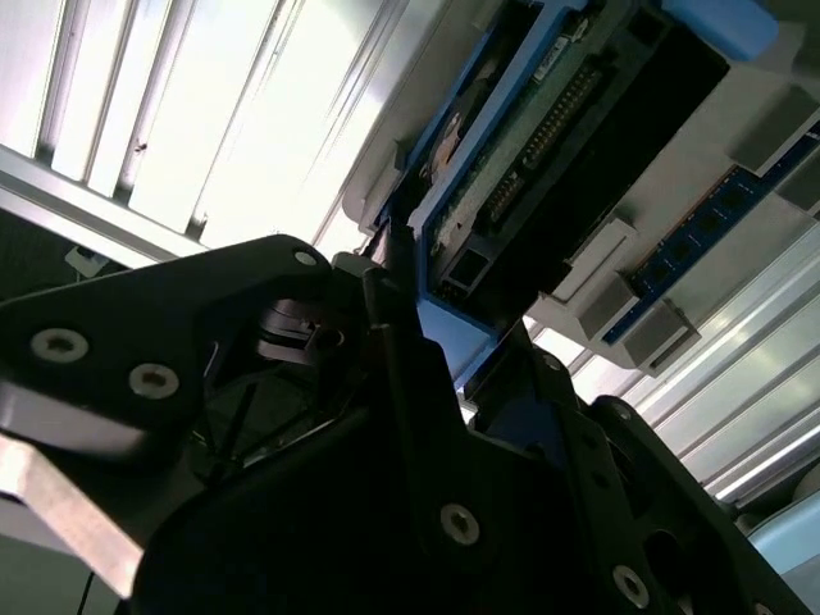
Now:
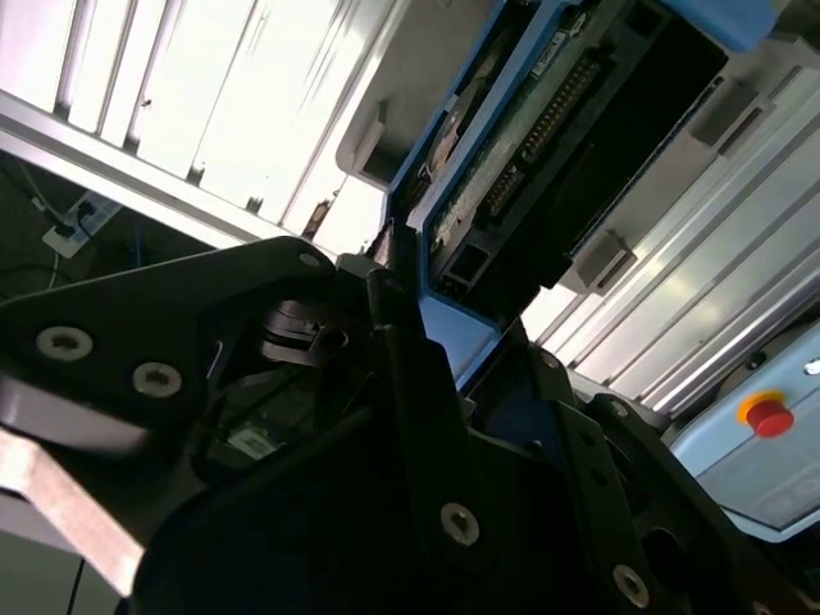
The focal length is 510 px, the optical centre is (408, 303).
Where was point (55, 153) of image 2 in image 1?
[38, 202]
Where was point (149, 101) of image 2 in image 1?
[144, 146]
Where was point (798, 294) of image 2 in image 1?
out of view
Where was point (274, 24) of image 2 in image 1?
[289, 60]
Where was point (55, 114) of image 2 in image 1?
[37, 159]
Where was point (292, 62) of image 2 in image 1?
[309, 103]
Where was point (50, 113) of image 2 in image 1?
[31, 158]
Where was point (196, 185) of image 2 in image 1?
[196, 240]
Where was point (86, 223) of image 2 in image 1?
hidden
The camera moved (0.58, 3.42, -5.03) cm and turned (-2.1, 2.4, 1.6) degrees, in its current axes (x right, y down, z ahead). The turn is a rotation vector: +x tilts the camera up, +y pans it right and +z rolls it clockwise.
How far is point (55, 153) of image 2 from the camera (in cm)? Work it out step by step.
Same point in image 1: (38, 202)
Lens distortion: small
Without the rotation = (38, 202) rotated by (2.1, -2.4, -1.6) degrees = (-2, 190)
Shift in x = -2 - 55 = -57 px
Pixels from centre = -2 - 408 = -410 px
Depth = (focal length · move right - pixels from centre · move ahead) / shift = (510 · 0.58 - (-410) · (-5.03)) / (-57) = (295.8 - 2062.3) / (-57) = -1766.5 / (-57) = 31.0 cm
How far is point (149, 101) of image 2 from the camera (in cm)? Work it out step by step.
Same point in image 1: (144, 146)
Lens distortion: small
Without the rotation = (144, 146) rotated by (2.1, -2.4, -1.6) degrees = (108, 129)
Shift in x = 108 - 149 = -41 px
Pixels from centre = 108 - 408 = -300 px
Depth = (focal length · move right - pixels from centre · move ahead) / shift = (510 · 0.58 - (-300) · (-5.03)) / (-41) = (295.8 - 1509) / (-41) = -1213.2 / (-41) = 29.6 cm
